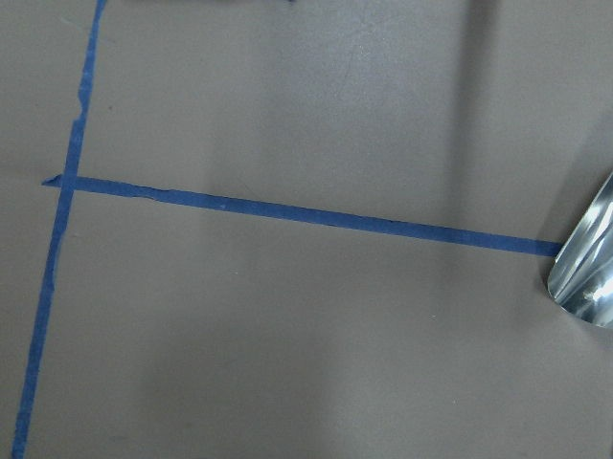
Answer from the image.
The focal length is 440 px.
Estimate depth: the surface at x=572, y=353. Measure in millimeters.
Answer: 298 millimeters.
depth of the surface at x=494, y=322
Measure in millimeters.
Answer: 302 millimeters.
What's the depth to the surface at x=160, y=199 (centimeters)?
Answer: 31.5 centimeters.
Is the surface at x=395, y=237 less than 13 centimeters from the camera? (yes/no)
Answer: No.
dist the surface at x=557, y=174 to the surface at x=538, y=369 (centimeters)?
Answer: 13.4 centimeters.
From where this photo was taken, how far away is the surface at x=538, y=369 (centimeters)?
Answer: 29.9 centimeters.
